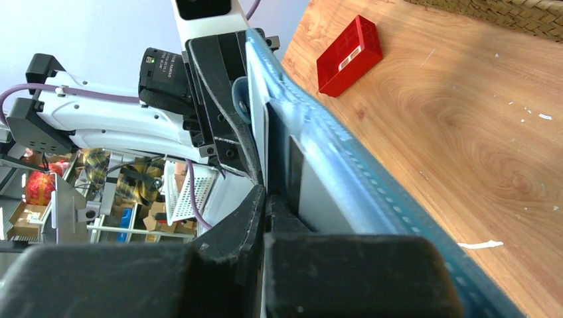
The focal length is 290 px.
Input: Looking at this photo, is the spot at x=511, y=254 farther from the camera than the spot at x=497, y=38? Return JSON.
Output: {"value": false}
Input: Between the spot at x=539, y=71 and the spot at x=42, y=238, which is nearer the lens? Return JSON.
Output: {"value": "spot at x=539, y=71"}
Input: How far away from the viewer does the spot at x=192, y=103 sit? In cm, please. Return JSON.
Output: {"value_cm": 29.9}
Input: how much farther is the spot at x=453, y=220 compared to the spot at x=214, y=101
In cm, please. Return JSON.
Output: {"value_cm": 4.3}
